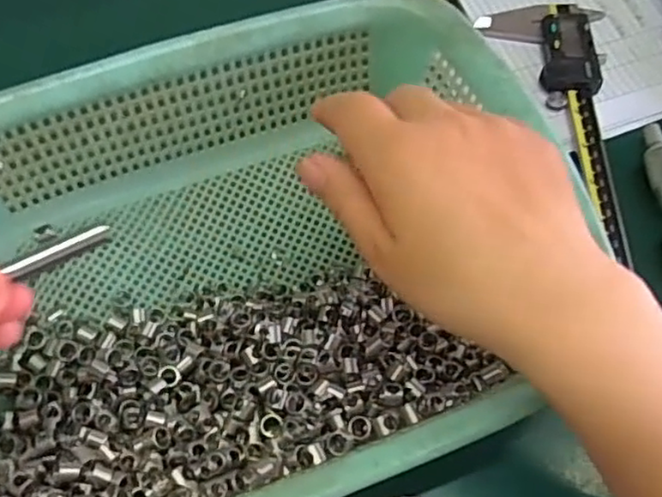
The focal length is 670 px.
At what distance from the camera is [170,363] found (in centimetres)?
32.0

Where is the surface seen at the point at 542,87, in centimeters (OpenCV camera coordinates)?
(13.1, -9.9, 42.4)

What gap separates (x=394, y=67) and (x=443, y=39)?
36mm

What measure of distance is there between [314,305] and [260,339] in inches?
1.31

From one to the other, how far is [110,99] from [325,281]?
0.463 feet

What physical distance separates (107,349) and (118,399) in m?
0.025

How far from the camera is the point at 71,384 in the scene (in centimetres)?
31.9

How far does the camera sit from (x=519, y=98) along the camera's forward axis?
0.318 m

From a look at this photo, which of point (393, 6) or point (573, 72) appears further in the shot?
point (573, 72)

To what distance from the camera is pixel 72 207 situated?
36.8 centimetres

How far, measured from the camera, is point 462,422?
0.258 metres

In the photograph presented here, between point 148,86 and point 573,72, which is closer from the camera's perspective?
point 148,86

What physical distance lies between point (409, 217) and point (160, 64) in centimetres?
16.5

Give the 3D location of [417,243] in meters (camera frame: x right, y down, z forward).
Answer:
(0.030, -0.002, 0.237)

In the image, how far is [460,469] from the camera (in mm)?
323

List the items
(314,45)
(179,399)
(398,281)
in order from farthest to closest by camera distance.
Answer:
1. (314,45)
2. (179,399)
3. (398,281)

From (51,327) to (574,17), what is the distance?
36.1 cm

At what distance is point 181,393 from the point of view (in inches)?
12.43

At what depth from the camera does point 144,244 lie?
368 mm

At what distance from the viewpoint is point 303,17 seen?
340mm

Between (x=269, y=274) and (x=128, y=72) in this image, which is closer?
(x=128, y=72)

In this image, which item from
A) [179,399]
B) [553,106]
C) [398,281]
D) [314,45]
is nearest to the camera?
[398,281]

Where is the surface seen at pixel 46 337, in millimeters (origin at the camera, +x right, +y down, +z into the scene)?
(-140, 44, 330)
